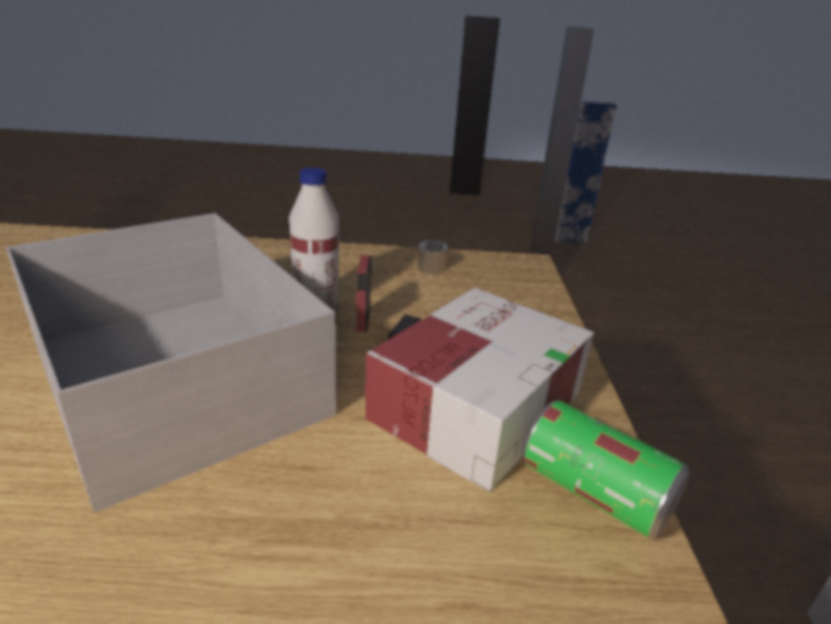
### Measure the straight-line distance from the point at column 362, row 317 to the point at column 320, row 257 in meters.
0.090

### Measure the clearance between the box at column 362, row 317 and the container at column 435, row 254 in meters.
0.152

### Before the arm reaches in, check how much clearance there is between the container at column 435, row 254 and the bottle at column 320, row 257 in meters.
0.164

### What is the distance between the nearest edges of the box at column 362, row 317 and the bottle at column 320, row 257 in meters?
0.028

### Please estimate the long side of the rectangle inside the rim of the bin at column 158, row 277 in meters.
0.291

